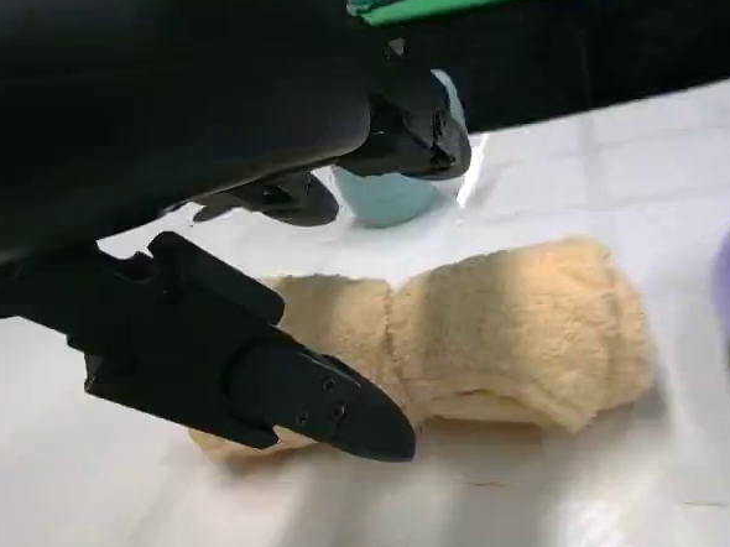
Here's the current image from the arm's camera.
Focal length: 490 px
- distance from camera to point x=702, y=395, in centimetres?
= 16.1
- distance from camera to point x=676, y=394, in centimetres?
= 16.4
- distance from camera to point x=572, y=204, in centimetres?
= 29.5
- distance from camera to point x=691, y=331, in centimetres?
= 18.5
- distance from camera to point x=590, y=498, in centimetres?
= 14.5
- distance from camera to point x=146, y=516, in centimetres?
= 20.3
